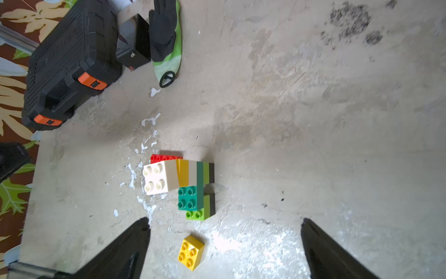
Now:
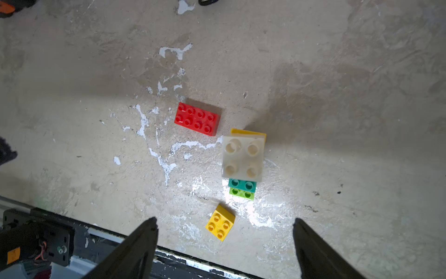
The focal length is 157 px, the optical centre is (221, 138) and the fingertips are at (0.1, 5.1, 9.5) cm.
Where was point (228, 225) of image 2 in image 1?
[194, 252]
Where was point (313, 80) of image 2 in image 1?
[240, 113]
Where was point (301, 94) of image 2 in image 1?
[234, 125]
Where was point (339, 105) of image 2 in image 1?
[262, 126]
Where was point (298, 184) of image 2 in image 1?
[248, 199]
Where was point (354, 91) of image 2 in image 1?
[270, 112]
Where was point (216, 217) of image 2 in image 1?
[184, 245]
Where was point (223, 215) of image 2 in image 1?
[190, 243]
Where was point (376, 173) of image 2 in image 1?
[307, 174]
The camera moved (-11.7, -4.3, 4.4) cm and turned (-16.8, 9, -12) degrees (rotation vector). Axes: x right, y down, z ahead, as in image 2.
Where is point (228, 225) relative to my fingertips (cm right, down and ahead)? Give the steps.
In image 1: (194, 252)
Lens distortion: small
Without the rotation = (194, 252) rotated by (16.8, -9, 12) degrees = (157, 187)
Shift in x = 157 - 228 = -71 px
Pixels from centre = 157 - 221 = -64 px
Depth = (focal length * move right - pixels from centre * move ahead) / shift = (157 * (-11.7) - (-64) * 4.4) / (-71) = (-1836.9 - (-281.6)) / (-71) = -1555.3 / (-71) = 21.9 cm
Right of the camera ≈ 0.9 cm
Down from the camera ≈ 11.2 cm
Offset = (right, down, depth) - fingertips = (0.9, 11.2, 21.9) - (0.1, 5.1, 9.5) = (0.8, 6.1, 12.4) cm
Between the fingers? no
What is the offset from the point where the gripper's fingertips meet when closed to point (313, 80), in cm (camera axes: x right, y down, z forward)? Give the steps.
In image 1: (240, 113)
Lens distortion: small
Without the rotation = (240, 113) rotated by (16.8, -9, 12) degrees = (226, 65)
Shift in x = 226 - 313 = -87 px
Pixels from centre = 226 - 221 = 5 px
Depth = (focal length * move right - pixels from centre * move ahead) / shift = (157 * (-11.7) - 5 * 4.4) / (-87) = (-1836.9 - 22) / (-87) = -1858.9 / (-87) = 21.4 cm
Right of the camera ≈ 12.5 cm
Down from the camera ≈ -7.4 cm
Offset = (right, down, depth) - fingertips = (12.5, -7.4, 21.4) - (0.1, 5.1, 9.5) = (12.4, -12.5, 11.9) cm
Between the fingers? no
